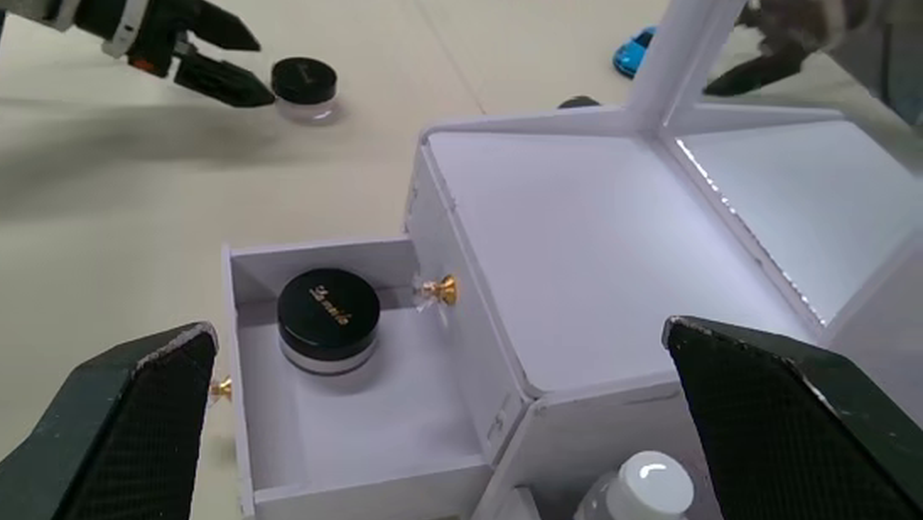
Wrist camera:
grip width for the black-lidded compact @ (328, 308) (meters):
0.049
